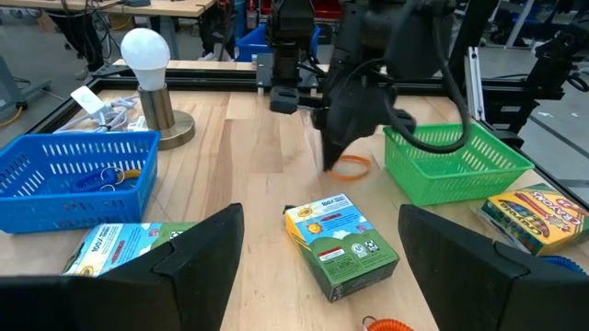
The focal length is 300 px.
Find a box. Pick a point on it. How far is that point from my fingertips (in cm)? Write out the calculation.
Where the fingertips would meet: at (324, 220), depth ~ 11.0 cm
Box: at (348, 254), depth ~ 26.9 cm
Forward = object depth - fingertip depth = 26.9 - 11.0 = 15.9 cm
Right of the fingertips ~ 3.6 cm
Down from the fingertips ~ 5.9 cm
Total distance = sqrt(forward**2 + right**2 + down**2) = sqrt(15.9**2 + 3.6**2 + 5.9**2) = 17.3 cm
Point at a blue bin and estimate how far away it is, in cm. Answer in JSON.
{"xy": [46, 160], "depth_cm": 35.1}
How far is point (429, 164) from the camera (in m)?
0.437
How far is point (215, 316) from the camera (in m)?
0.081
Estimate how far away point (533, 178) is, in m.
0.427
